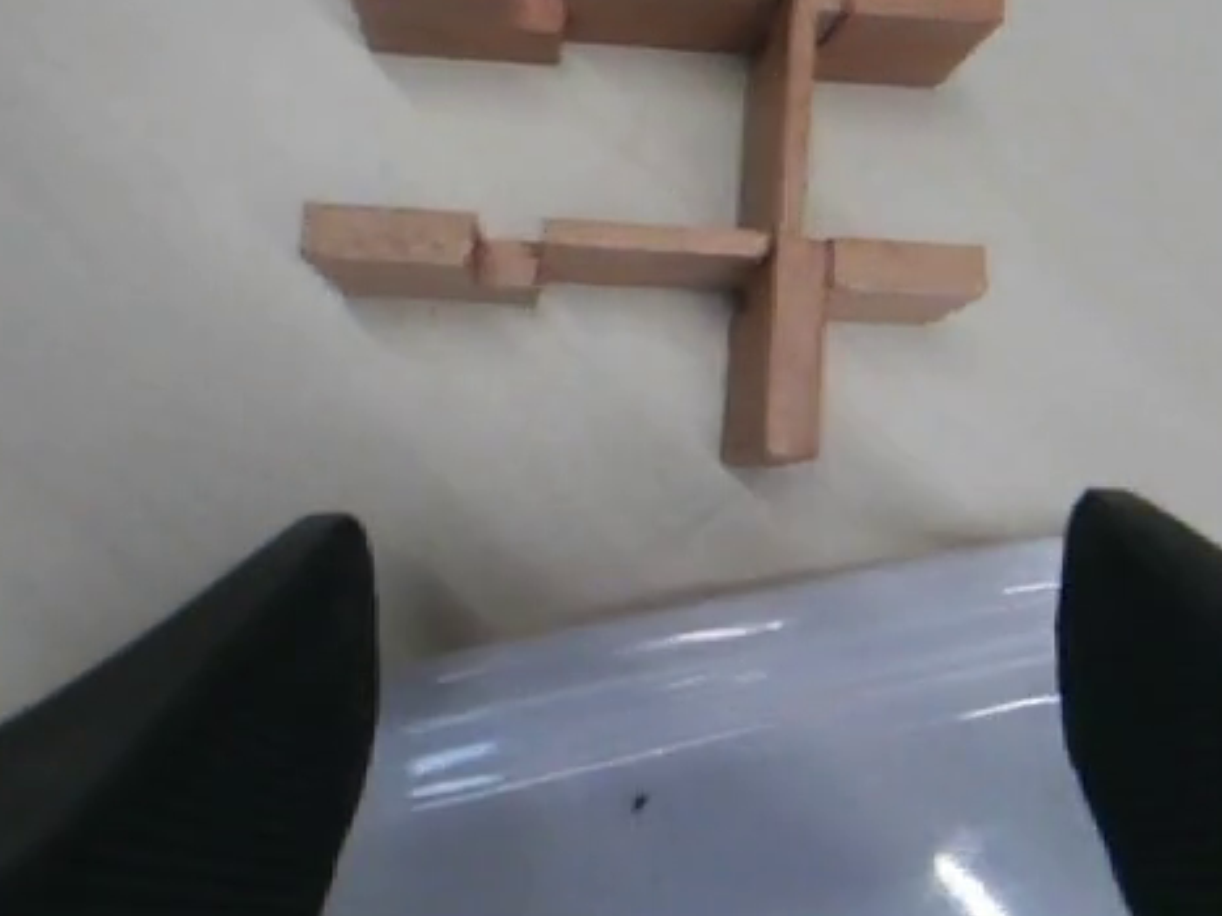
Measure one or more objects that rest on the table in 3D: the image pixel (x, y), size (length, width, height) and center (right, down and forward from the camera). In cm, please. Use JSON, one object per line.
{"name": "brown wooden block", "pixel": [359, 249], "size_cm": [1.7, 0.7, 2.7], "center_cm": [-2.4, -2.2, 14.6]}
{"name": "brown wooden block", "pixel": [778, 325], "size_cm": [2.4, 0.8, 2.5], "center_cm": [1.8, -1.1, 14.9]}
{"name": "brown wooden block", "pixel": [587, 252], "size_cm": [2.4, 0.5, 2.4], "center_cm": [0.4, -2.2, 15.0]}
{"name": "brown wooden block", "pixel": [506, 270], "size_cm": [0.7, 0.5, 1.9], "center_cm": [-1.2, -2.1, 15.1]}
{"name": "brown wooden block", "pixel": [781, 82], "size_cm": [2.5, 0.5, 2.4], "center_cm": [1.9, -3.7, 15.1]}

